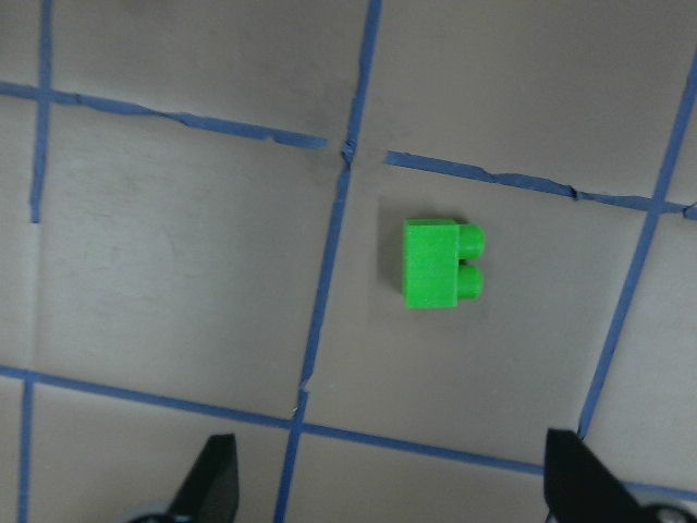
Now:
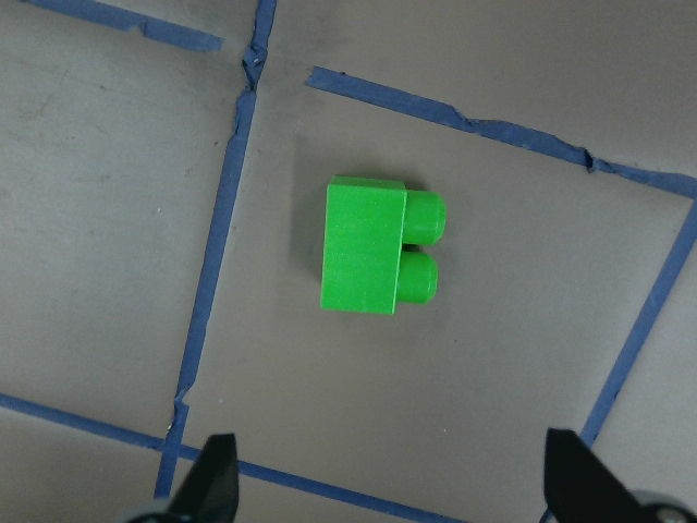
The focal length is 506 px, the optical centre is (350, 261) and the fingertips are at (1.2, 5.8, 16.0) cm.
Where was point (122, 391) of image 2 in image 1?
[260, 386]
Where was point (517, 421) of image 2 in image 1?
[545, 377]
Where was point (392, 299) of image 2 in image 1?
[454, 297]
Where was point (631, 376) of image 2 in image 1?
[622, 337]
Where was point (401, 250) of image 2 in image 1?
[458, 264]
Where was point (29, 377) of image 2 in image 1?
[193, 383]
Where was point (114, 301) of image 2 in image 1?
[254, 320]
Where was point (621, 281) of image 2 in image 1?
[605, 271]
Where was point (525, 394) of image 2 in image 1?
[549, 357]
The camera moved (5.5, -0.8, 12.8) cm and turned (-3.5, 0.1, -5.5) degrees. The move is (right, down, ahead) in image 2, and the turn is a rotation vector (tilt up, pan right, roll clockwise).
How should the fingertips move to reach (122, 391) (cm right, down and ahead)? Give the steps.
Match in image 1: (260, 386)
Lens distortion: small
Corrected for the turn = (260, 386) rotated by (3.5, -0.1, 5.5) degrees = (250, 345)
Disparity in x = 250 − 122 = 128 px
Pixels from centre = 250 − 350 = -100 px
Depth = (focal length × move right − pixels from centre × move ahead) ÷ disparity = (506 × 5.5 − (-100) × 12.8) ÷ 128 = (2783 − (-1280)) ÷ 128 = 4063 ÷ 128 = 31.7 cm
Right of the camera = (x − centre x) × depth ÷ focal length = (122 − 350) × 31.7 ÷ 506 = -14.3 cm
Down from the camera = (y − centre y) × depth ÷ focal length = (391 − 261) × 31.7 ÷ 506 = 8.1 cm
Offset = (right, down, depth) − fingertips = (-14.3, 8.1, 31.7) − (1.2, 5.8, 16.0) = (-15.5, 2.3, 15.7) cm
If I closed now, would that point be between the fingertips? no
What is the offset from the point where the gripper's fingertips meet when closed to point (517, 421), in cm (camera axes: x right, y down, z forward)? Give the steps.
Match in image 1: (545, 377)
Lens distortion: small
Corrected for the turn = (545, 377) rotated by (3.5, -0.1, 5.5) degrees = (531, 363)
Disparity in y = 363 − 421 = -58 px
Pixels from centre = 363 − 261 = 102 px
Depth = (focal length × move down − pixels from centre × move ahead) ÷ disparity = (506 × (-0.8) − 102 × 12.8) ÷ (-58) = (-404.8 − 1305.6) ÷ (-58) = -1710.4 ÷ (-58) = 29.5 cm
Right of the camera = (x − centre x) × depth ÷ focal length = (517 − 350) × 29.5 ÷ 506 = 9.7 cm
Down from the camera = (y − centre y) × depth ÷ focal length = (421 − 261) × 29.5 ÷ 506 = 9.3 cm
Offset = (right, down, depth) − fingertips = (9.7, 9.3, 29.5) − (1.2, 5.8, 16.0) = (8.5, 3.5, 13.5) cm
If I closed now, would that point be between the fingertips? no
